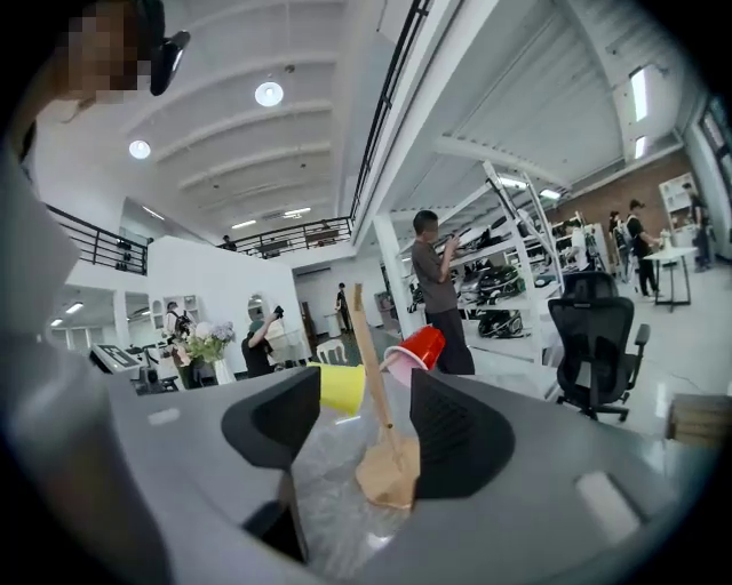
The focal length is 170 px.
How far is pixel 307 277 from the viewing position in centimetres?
542.8

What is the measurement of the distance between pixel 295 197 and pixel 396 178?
6336mm

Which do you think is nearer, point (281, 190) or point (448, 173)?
point (448, 173)

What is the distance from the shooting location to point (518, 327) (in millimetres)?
1224

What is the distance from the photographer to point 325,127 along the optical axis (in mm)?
3938

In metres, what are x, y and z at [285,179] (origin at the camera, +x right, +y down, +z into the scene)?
(-3.043, -3.974, 5.590)

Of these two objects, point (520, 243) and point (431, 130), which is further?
point (431, 130)

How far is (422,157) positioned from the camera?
163.6cm

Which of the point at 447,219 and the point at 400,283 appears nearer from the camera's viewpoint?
the point at 447,219

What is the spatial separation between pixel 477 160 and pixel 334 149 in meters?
4.246

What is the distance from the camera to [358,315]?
9.09 inches

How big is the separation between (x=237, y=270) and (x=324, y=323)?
308.0 centimetres

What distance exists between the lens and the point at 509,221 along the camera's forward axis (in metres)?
0.875

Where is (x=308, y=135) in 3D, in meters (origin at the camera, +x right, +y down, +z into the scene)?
(-1.727, -4.479, 4.060)

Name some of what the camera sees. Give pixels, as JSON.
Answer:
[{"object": "tree", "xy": [389, 475]}]

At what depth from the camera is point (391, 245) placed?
2.832 meters

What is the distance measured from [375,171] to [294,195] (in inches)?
233.58

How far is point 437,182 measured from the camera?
8.563 ft
